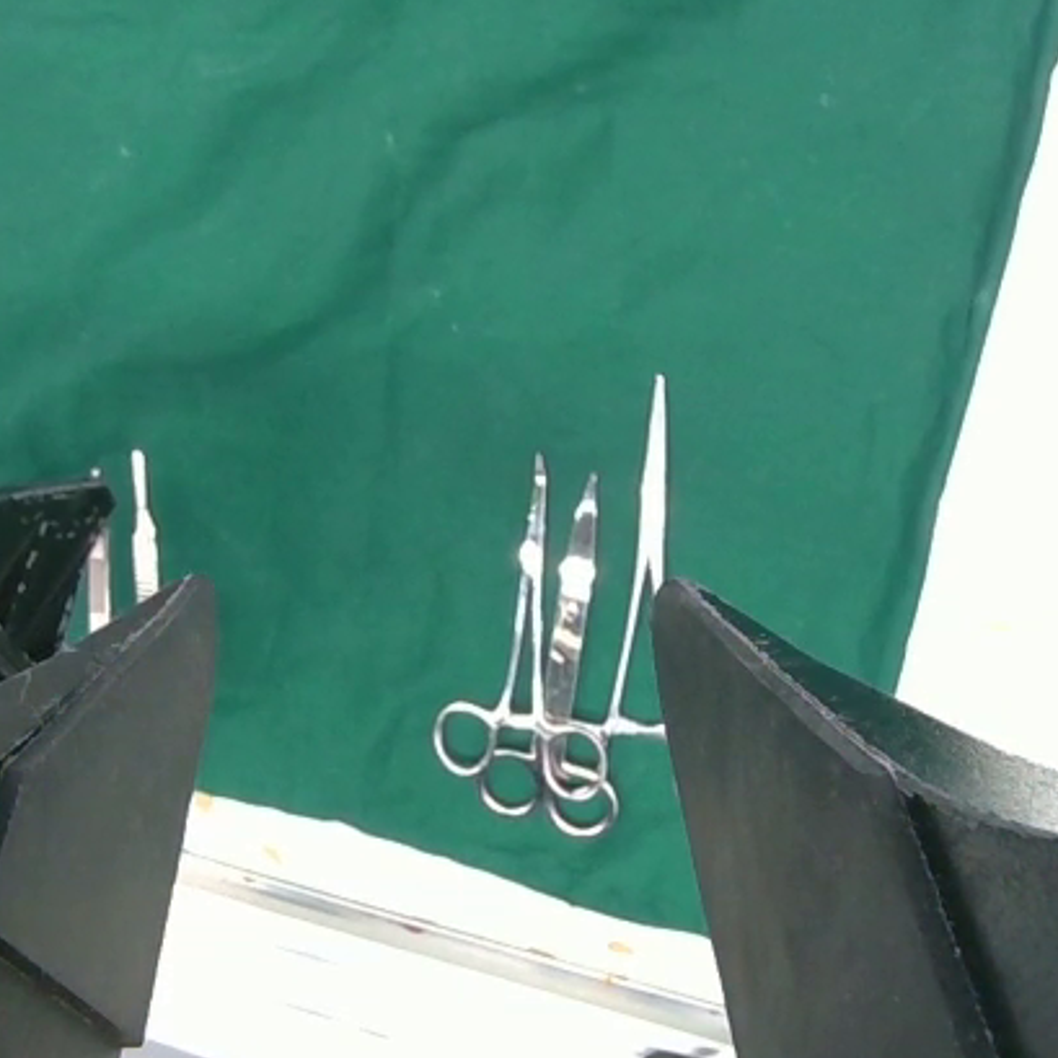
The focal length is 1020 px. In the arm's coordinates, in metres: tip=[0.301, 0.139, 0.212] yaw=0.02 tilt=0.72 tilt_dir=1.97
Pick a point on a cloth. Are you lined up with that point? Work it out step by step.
Cloth: at (337, 200)
Going straight down, the gripper lands at: (624, 410)
Error right in the image ≈ -0.098 m
Error up in the image ≈ 0.068 m
Image right, in the arm's axes = (cos(yaw), sin(yaw)) = (cos(0.02), sin(0.02)) = (1.000, 0.020)
Image up, in the arm's axes = (-sin(yaw), cos(yaw)) = (-0.020, 1.000)
Move = error right × image right + error up × image up = -0.098 × (1.000, 0.020) + 0.068 × (-0.020, 1.000) = (-0.099, 0.066) m
Target = tip + move = (0.301, 0.139) + (-0.099, 0.066) = (0.202, 0.205) m
Length of the move = √((-0.099)² + 0.066²) = 0.119 m
Lined up (within 0.02 m)? 0.119 ≥ 0.02, so no
